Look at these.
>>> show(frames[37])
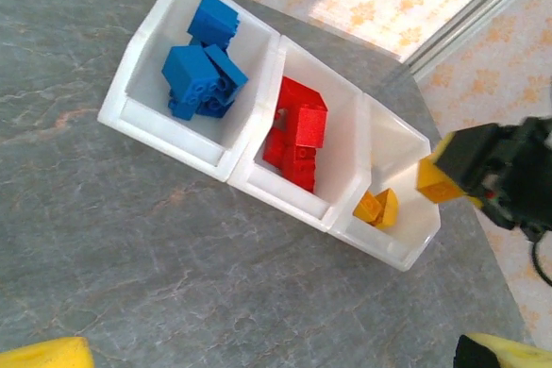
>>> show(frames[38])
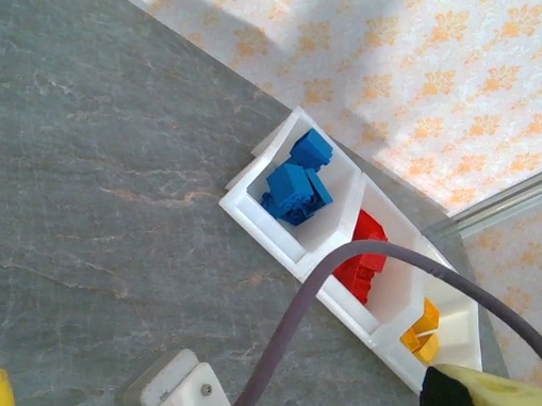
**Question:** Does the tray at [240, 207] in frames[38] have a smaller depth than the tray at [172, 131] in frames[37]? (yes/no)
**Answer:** No.

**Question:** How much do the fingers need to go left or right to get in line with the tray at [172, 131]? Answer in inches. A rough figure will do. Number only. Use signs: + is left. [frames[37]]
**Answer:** 3

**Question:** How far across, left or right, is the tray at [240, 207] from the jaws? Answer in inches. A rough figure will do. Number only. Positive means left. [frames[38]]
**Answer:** -1

